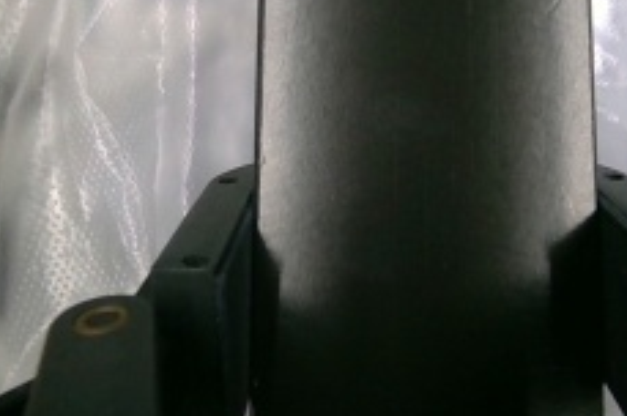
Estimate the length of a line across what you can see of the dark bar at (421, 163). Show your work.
Physical size ≈ 4.7 cm
Edges: (258, 162), (592, 165)
Apparent size = sqrt((592 - 258)^2 + (165 - 162)^2) = 334 px
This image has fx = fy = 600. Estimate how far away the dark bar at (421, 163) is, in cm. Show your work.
Depth = focal length * physical size / apparent size = 600 * 4.7 / 334 = 8.4 cm
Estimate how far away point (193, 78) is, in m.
0.130
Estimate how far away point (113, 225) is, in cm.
12.2
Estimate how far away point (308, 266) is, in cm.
8.1
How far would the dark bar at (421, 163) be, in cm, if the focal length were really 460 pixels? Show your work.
Depth = focal length * physical size / apparent size = 460 * 4.7 / 334 = 6.5 cm
